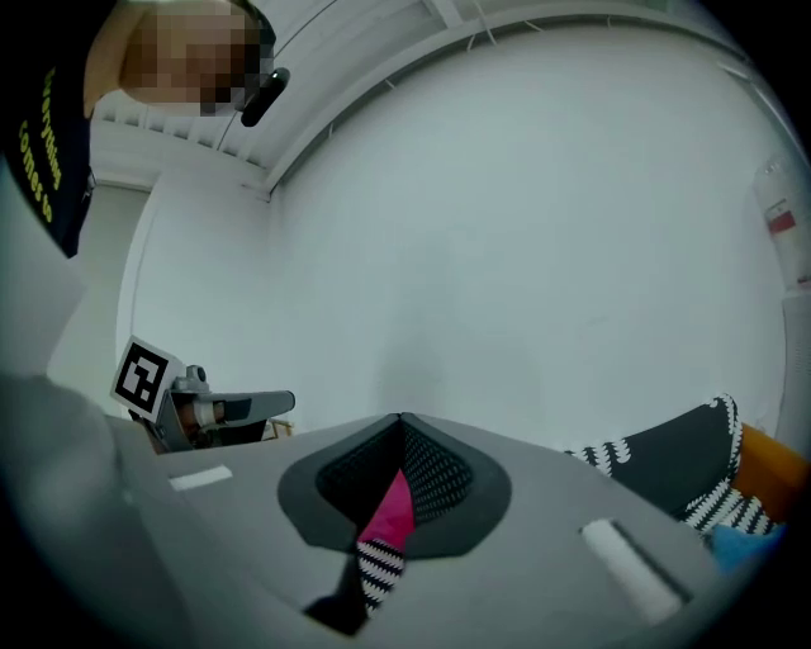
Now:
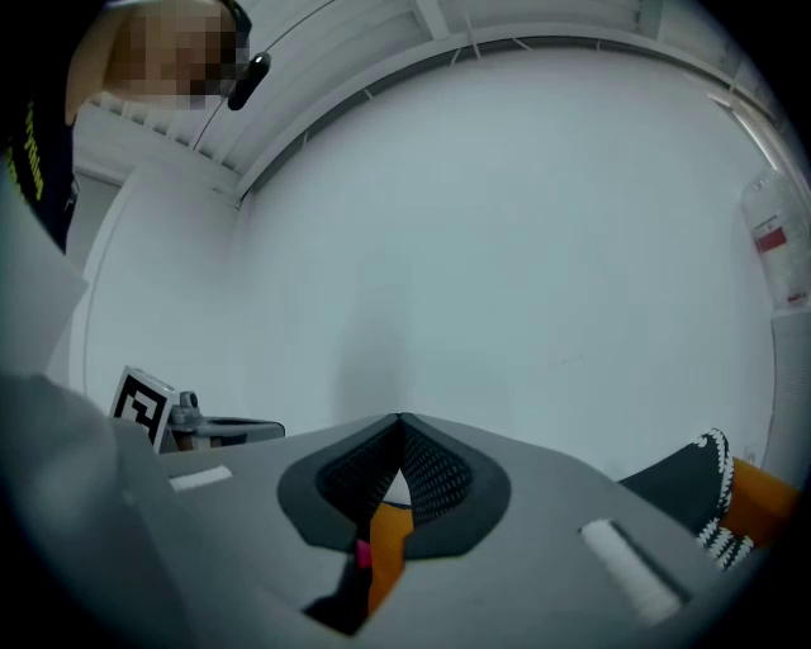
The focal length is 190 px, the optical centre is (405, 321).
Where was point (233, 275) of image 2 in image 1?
[272, 264]
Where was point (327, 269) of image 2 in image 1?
[377, 252]
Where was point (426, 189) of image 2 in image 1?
[466, 177]
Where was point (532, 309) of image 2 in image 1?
[564, 281]
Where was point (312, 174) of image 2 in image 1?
[346, 163]
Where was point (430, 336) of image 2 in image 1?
[479, 306]
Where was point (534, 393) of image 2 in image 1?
[567, 351]
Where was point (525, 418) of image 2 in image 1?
[560, 372]
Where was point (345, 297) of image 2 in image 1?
[398, 276]
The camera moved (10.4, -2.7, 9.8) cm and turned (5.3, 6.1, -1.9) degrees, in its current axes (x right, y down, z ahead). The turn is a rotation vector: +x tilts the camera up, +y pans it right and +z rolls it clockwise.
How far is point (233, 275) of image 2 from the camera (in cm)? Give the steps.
Same point in image 1: (272, 264)
Lens distortion: too large to triangulate
Depth by eye ≈ 107.8 cm
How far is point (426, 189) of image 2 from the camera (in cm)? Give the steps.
Same point in image 1: (466, 177)
Lens distortion: too large to triangulate
Depth by eye ≈ 54.7 cm
